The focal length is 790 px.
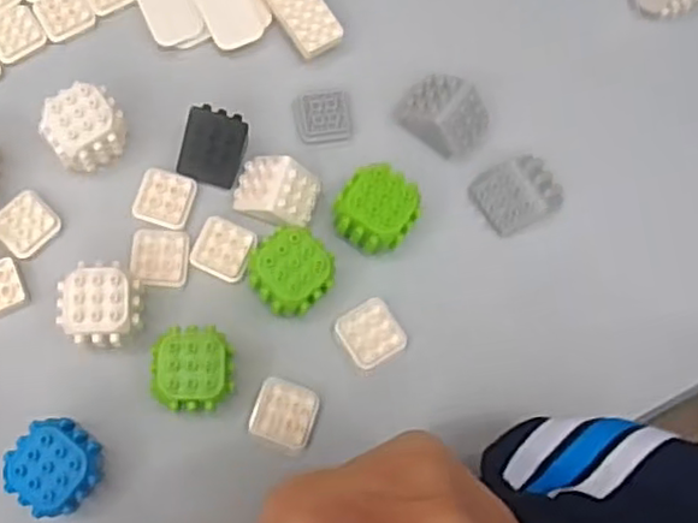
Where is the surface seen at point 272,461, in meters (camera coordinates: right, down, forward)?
(-0.037, 0.090, 0.364)

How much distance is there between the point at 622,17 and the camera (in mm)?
452

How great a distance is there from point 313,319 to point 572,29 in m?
0.225

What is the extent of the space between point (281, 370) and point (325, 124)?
12.7 cm

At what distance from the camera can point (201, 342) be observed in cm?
34.3

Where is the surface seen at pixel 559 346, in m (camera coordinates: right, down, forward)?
(0.097, 0.040, 0.395)

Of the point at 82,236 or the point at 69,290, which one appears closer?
the point at 69,290

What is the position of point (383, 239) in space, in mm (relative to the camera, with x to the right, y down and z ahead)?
(14, -11, 373)

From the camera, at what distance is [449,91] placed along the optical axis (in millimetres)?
394

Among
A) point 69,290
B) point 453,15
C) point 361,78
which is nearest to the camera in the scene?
point 69,290

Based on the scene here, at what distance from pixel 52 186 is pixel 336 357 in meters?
0.165

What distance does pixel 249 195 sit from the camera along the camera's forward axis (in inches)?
15.04

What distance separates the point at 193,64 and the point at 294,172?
8.6 centimetres

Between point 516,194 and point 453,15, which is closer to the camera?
point 516,194

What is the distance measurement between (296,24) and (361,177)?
0.095 meters

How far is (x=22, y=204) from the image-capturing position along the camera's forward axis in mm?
371

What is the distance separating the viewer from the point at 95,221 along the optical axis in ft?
1.251

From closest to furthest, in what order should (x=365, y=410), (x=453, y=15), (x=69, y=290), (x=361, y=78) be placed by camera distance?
(x=69, y=290) → (x=365, y=410) → (x=361, y=78) → (x=453, y=15)

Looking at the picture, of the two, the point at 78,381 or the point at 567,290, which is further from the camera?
the point at 567,290

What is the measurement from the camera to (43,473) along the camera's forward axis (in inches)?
12.66

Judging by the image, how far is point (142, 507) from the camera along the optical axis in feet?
1.162

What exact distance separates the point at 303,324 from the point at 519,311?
0.104 meters

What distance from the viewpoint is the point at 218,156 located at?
383 mm
